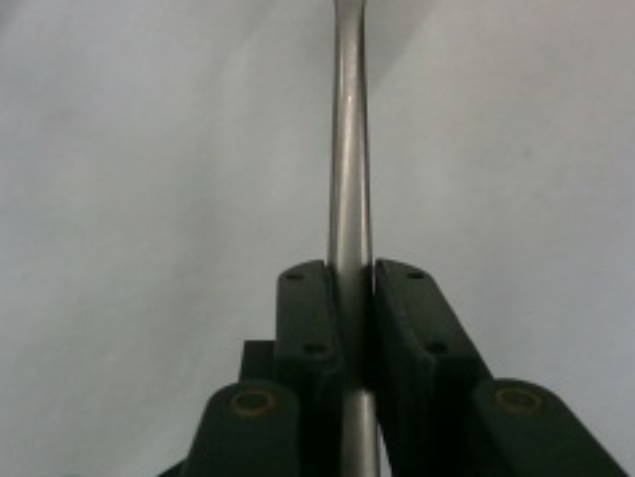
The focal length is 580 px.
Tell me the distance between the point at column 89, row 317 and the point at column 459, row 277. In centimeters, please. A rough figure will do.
roughly 9cm

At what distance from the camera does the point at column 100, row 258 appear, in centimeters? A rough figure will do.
It's roughly 13cm from the lens.

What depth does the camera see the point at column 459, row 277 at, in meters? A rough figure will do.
Roughly 0.15m from the viewpoint.

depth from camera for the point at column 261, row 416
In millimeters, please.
Roughly 63mm.

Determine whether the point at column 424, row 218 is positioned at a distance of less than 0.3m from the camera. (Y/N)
Y.

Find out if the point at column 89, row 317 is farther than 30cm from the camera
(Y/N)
N.

